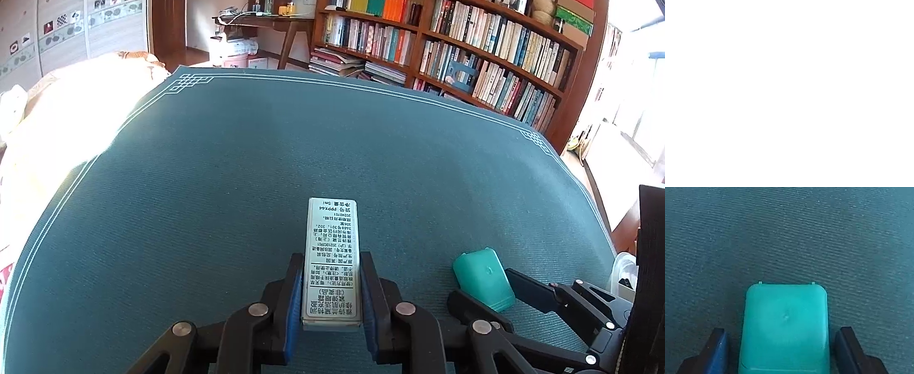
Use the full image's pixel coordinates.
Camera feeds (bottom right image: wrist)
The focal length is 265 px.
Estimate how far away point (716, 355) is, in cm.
9.6
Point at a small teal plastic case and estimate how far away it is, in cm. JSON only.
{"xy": [785, 337], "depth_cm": 10.9}
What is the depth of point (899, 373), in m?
0.109
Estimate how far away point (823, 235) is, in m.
0.164
